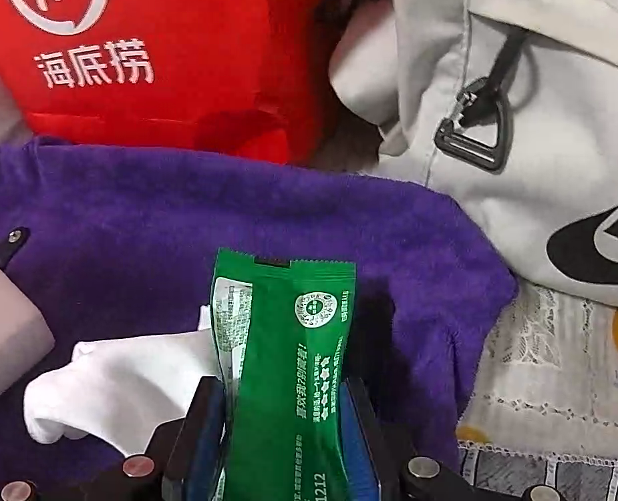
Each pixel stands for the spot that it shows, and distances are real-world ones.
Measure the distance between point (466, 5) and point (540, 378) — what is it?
0.169 meters

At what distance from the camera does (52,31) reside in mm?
176

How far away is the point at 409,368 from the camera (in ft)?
0.491

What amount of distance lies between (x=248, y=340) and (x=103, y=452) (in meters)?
0.095

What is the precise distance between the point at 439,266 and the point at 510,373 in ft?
0.212

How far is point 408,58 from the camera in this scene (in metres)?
0.169

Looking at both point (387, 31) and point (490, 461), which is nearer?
point (490, 461)

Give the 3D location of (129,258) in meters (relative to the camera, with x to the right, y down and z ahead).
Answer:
(-0.100, 0.003, 0.215)

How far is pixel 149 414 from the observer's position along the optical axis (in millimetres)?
119

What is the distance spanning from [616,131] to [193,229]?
8.41 inches

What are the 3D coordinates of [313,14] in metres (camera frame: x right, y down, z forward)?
(0.004, -0.124, 0.191)

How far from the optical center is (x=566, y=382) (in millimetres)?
165

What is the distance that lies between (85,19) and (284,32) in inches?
4.14

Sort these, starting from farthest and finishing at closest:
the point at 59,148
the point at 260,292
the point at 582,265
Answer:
the point at 59,148 > the point at 582,265 > the point at 260,292

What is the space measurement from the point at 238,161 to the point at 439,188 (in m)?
0.100

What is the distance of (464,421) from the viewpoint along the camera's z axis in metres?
0.158

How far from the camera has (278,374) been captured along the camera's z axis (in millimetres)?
122

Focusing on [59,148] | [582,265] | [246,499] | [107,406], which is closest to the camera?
[246,499]

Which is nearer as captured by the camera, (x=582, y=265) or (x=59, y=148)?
(x=582, y=265)

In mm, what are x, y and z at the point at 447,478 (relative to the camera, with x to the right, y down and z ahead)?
(28, 45, 70)

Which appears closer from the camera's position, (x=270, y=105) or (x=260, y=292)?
(x=260, y=292)

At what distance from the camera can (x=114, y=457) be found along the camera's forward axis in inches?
5.84

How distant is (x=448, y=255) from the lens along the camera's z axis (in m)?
0.167
